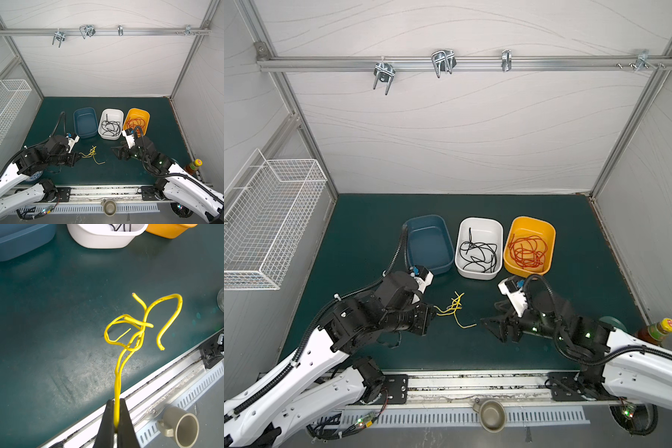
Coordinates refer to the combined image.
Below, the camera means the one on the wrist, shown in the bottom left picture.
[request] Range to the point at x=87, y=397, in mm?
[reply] 273 mm
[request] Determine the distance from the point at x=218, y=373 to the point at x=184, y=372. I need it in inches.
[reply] 5.5 in
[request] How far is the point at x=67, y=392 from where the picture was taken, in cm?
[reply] 26.0 cm
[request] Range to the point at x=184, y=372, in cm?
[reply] 36.9 cm
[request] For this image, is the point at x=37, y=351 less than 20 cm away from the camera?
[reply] Nope
